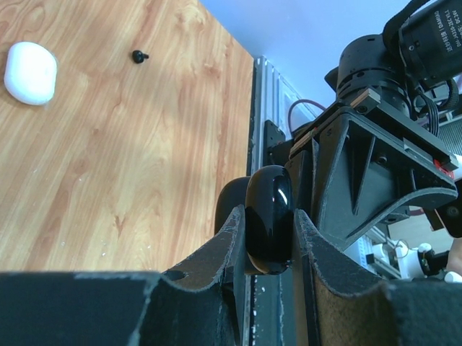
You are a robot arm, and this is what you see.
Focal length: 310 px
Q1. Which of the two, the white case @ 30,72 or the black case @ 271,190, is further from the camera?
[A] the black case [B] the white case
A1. B

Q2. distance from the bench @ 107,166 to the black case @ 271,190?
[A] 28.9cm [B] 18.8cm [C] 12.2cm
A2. A

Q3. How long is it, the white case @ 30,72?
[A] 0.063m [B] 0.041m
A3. A

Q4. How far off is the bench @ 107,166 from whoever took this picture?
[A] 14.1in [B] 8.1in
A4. A

